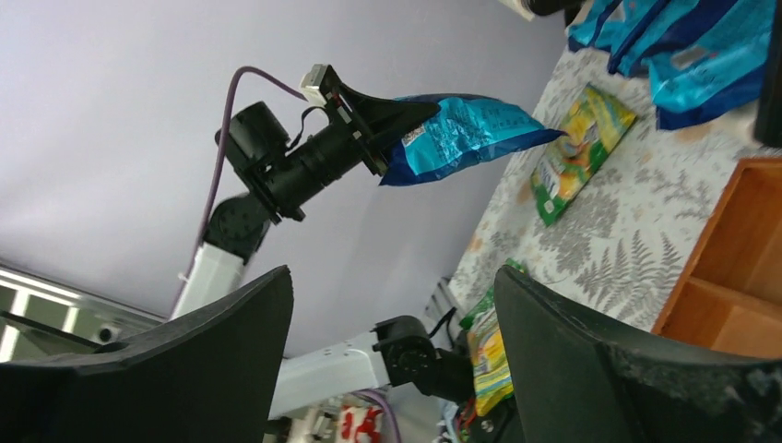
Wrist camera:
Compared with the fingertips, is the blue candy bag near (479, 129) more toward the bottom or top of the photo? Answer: top
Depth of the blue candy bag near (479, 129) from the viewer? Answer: about 0.399m
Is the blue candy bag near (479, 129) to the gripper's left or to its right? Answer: right
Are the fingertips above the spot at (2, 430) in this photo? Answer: yes
